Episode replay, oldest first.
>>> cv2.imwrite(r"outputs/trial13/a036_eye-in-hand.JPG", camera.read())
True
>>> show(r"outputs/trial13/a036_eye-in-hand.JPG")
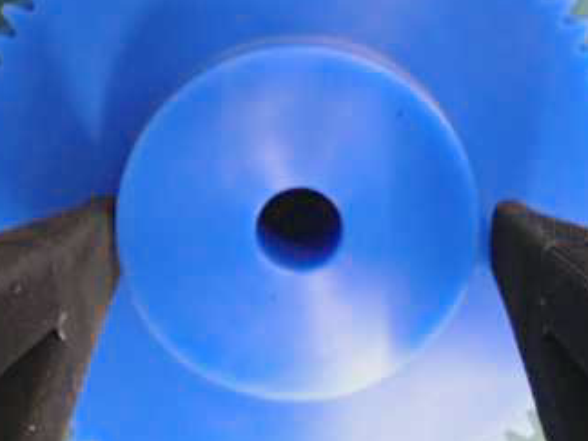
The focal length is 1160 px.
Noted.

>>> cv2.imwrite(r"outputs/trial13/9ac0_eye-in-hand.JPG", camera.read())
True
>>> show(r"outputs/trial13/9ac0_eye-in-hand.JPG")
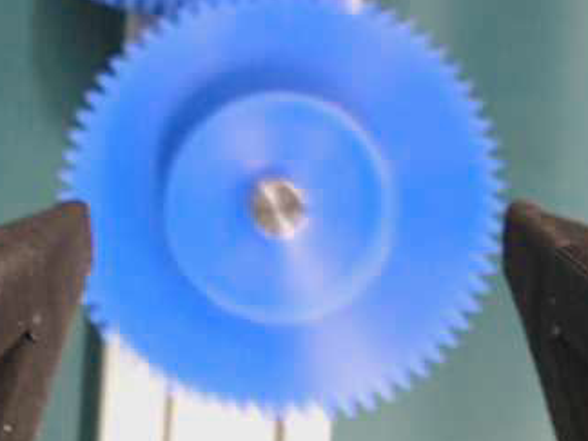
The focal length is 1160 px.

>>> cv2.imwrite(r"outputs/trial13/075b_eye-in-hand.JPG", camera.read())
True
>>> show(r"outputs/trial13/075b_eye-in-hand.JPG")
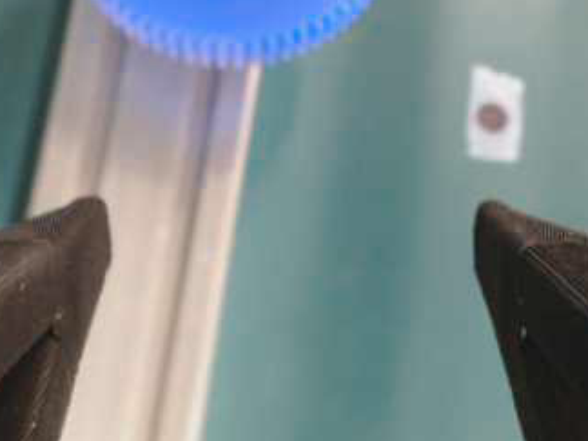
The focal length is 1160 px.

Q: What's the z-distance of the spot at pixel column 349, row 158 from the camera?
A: 375 millimeters.
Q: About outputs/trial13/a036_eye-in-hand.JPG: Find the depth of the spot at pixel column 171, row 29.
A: 157 millimeters.
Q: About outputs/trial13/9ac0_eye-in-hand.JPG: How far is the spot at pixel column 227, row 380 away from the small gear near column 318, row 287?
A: 30 millimeters.
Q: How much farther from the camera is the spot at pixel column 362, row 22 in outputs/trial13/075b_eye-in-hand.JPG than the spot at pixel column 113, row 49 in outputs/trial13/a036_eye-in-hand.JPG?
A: 236 millimeters.
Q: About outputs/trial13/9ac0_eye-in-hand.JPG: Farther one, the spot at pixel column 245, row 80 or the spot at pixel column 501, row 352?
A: The spot at pixel column 501, row 352.
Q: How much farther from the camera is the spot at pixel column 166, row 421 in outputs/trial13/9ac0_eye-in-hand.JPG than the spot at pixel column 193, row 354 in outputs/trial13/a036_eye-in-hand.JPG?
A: 161 millimeters.
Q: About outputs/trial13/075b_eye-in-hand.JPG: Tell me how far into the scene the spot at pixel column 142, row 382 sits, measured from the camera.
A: 338 millimeters.
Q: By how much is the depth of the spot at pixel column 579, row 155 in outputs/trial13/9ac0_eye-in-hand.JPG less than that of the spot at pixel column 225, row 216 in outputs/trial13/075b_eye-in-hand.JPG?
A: 47 millimeters.
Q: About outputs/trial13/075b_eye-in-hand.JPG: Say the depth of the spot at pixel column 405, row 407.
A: 349 millimeters.
